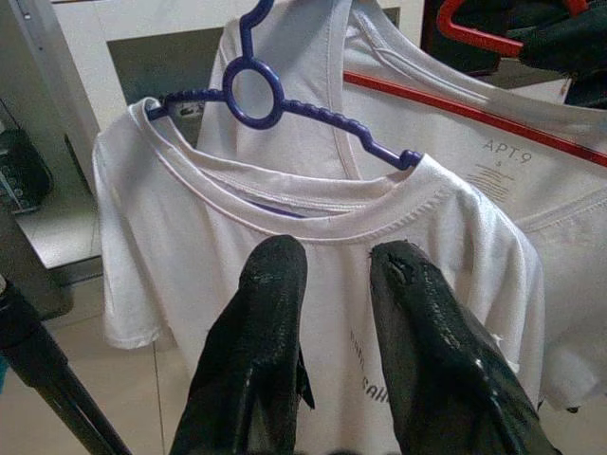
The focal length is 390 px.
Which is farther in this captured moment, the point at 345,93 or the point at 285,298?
the point at 345,93

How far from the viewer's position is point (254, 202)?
0.285m

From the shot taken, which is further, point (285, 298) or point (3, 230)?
point (3, 230)

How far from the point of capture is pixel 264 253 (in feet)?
0.286

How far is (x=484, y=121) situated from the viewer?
273 millimetres

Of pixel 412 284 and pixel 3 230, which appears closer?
pixel 412 284

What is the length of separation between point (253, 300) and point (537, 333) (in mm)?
235

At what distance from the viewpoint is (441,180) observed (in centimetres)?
22.0

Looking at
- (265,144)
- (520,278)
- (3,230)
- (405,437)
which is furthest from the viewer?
(3,230)

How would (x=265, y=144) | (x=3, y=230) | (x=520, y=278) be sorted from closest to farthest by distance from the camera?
(x=520, y=278) → (x=265, y=144) → (x=3, y=230)

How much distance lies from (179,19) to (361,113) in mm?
552

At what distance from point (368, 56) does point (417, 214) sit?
127 mm

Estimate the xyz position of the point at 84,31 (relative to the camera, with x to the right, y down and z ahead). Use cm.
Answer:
(-36.8, -32.8, 63.6)

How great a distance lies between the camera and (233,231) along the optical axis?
0.962 feet

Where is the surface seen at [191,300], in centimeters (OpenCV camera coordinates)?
(-10.5, 6.6, 35.1)

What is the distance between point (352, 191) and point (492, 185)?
116 mm

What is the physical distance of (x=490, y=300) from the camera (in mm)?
231

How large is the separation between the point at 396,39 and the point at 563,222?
178 millimetres

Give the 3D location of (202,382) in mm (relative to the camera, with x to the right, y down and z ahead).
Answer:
(-17, 25, 62)

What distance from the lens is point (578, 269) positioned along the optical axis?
281mm

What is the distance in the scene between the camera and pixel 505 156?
0.280 metres

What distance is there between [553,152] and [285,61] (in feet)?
0.660

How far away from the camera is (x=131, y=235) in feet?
1.145
